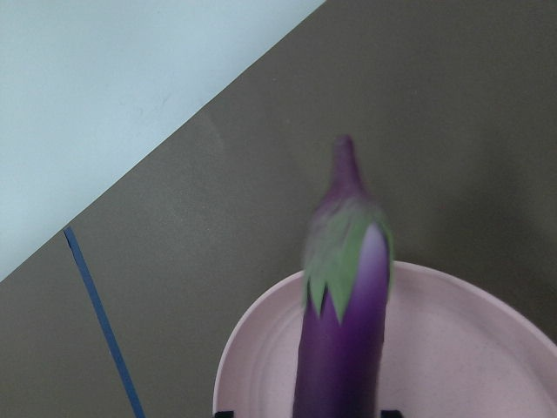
* **closer to viewer pixel <242, 211> vs pixel <430, 259>:** pixel <430, 259>
* **pixel <227, 117> compared to pixel <392, 317>, nearer:** pixel <392, 317>
* **pixel <265, 145> z-depth:** 255mm
* **distance from camera to pixel <229, 354>:** 242mm
